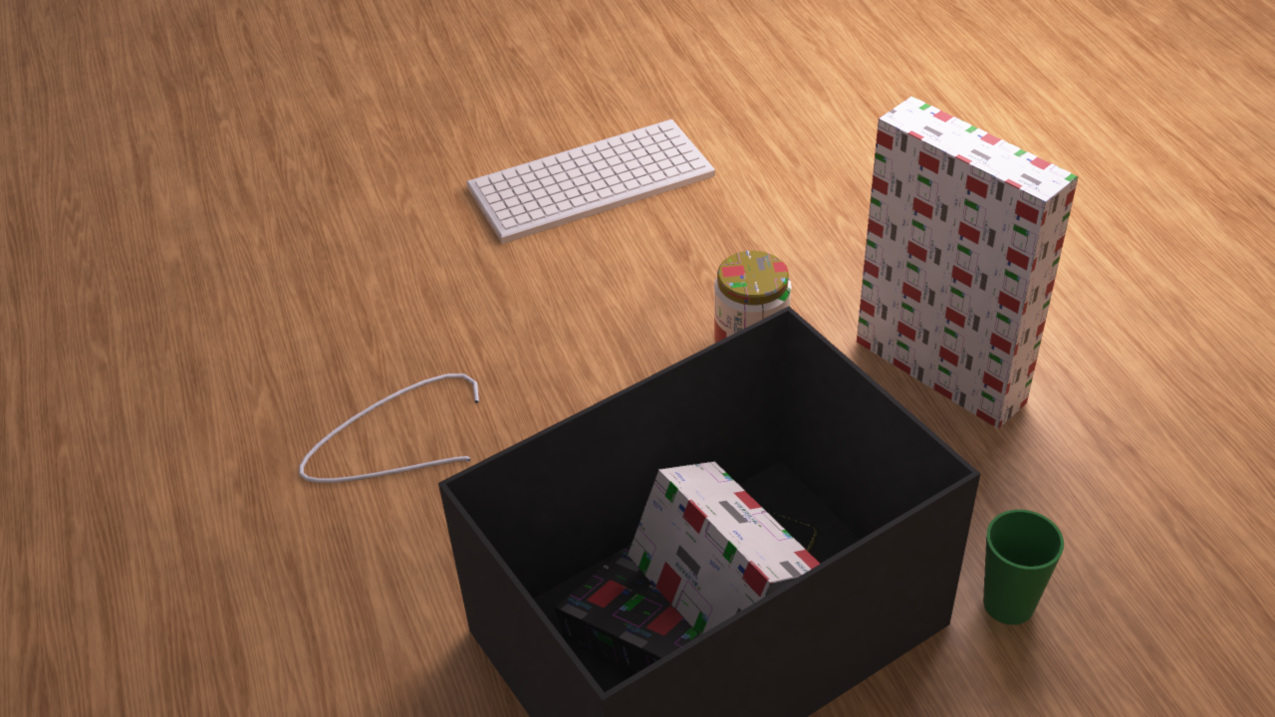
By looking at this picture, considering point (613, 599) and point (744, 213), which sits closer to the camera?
point (613, 599)

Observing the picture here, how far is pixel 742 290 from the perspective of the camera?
4.971ft

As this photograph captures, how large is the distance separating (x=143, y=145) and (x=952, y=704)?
133.3 cm

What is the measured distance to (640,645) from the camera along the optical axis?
4.063 feet

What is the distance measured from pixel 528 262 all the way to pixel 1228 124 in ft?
3.162

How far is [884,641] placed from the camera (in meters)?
1.271

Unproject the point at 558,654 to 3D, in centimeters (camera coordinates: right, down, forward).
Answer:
(-6.2, 23.2, 109.5)

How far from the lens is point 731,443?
1.414 metres

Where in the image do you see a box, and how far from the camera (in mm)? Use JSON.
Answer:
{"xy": [960, 257], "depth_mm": 1415}

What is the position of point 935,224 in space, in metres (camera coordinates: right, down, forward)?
(0.302, -0.135, 1.417)

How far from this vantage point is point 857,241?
1745 mm

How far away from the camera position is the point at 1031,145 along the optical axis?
1872 millimetres

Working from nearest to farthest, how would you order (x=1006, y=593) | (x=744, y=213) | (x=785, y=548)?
(x=785, y=548), (x=1006, y=593), (x=744, y=213)

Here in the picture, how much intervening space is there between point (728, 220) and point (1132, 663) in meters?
0.750

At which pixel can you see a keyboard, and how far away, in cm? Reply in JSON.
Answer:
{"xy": [588, 180], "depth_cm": 183.1}

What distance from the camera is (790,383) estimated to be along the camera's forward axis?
4.577 feet

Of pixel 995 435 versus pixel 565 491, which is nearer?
pixel 565 491

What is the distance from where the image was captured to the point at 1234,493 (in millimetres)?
1437

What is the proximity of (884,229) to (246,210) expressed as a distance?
0.853 metres
